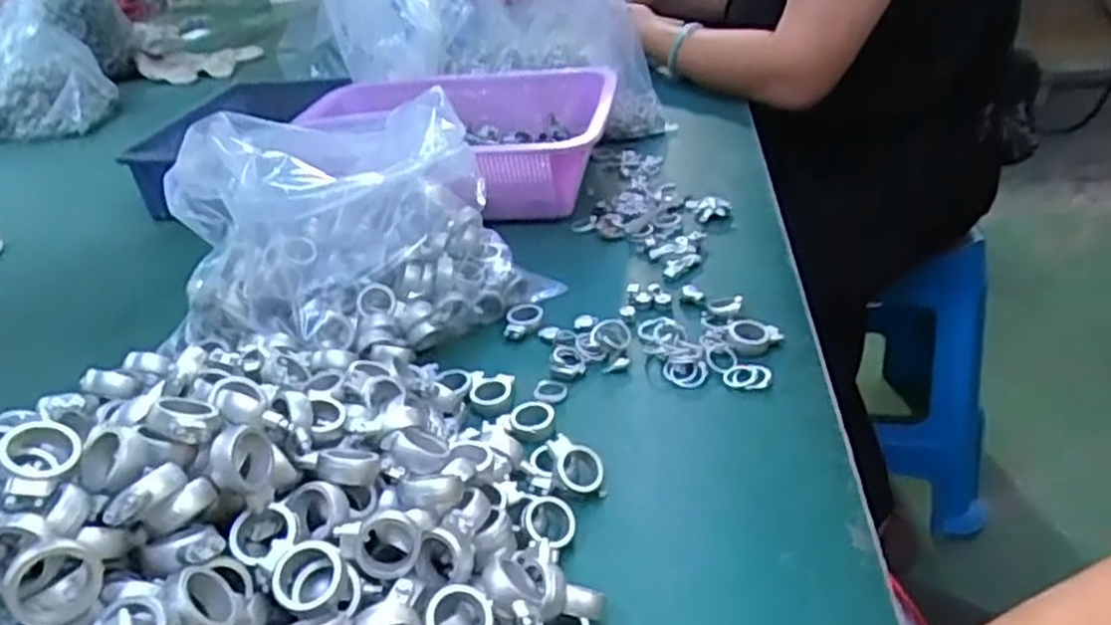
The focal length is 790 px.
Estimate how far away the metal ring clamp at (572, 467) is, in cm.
42.1
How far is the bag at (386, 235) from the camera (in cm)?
55.0
